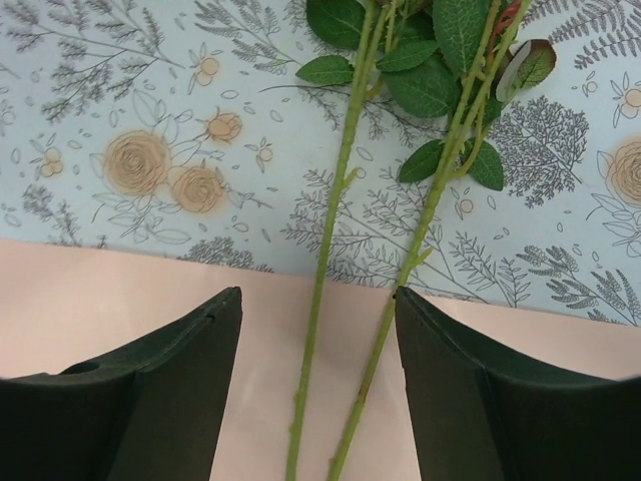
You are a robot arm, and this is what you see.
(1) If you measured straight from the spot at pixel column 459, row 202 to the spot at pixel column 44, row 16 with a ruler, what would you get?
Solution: Roughly 10.8 inches.
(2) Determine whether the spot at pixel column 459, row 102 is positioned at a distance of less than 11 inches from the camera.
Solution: Yes.
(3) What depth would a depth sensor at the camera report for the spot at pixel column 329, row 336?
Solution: Roughly 8.5 inches.
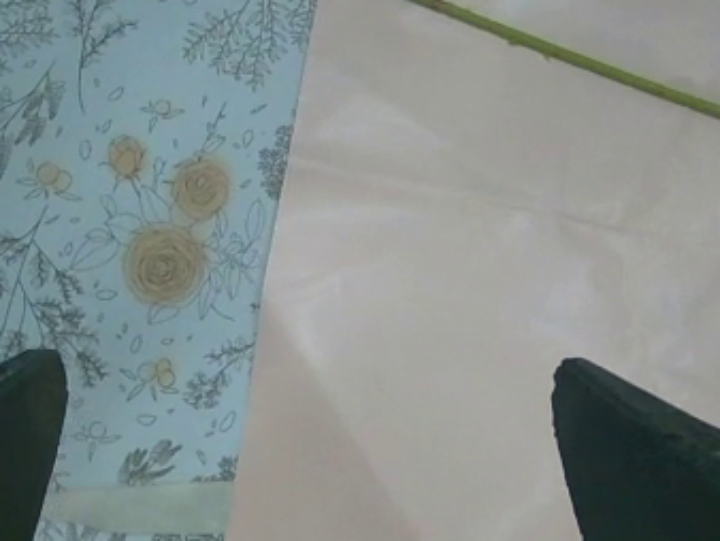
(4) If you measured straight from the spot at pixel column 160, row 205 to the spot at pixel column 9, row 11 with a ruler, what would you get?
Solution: Roughly 4.8 inches.
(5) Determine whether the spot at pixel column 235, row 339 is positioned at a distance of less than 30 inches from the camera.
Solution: Yes.
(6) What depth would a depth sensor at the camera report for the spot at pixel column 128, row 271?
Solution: Roughly 15.6 inches.
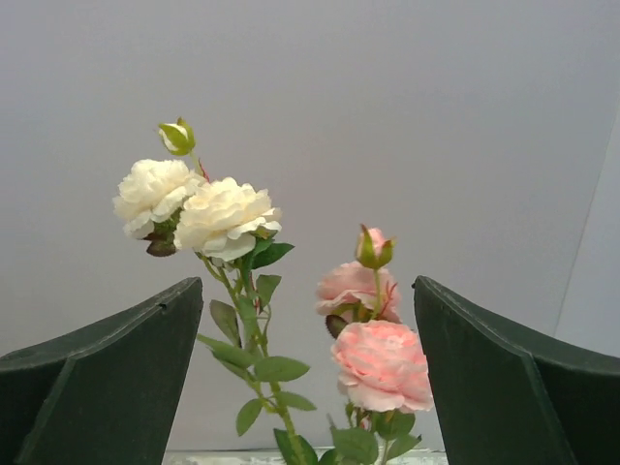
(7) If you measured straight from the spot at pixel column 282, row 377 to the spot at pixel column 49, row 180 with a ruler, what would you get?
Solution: Roughly 17.1 inches.
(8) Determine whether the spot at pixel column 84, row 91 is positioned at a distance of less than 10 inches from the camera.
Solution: No.
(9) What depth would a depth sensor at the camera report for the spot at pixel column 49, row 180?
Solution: Roughly 19.7 inches.
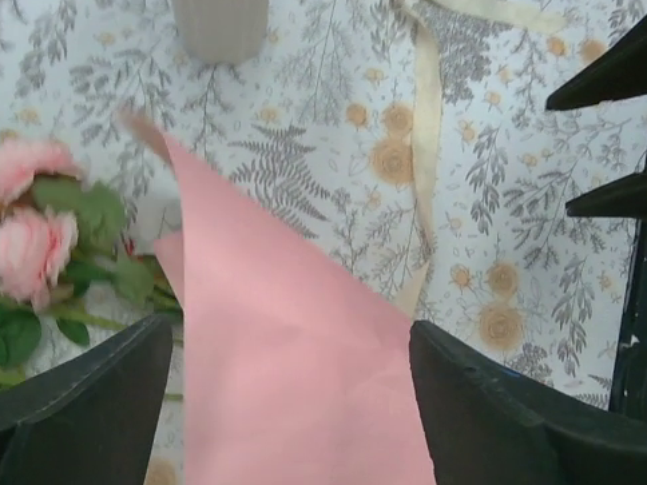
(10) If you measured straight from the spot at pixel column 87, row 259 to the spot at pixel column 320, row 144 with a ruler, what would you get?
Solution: Roughly 8.7 inches.
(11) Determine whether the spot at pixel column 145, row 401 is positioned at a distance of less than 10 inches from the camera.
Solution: Yes.
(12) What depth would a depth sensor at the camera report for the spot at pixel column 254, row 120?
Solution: Roughly 18.5 inches.
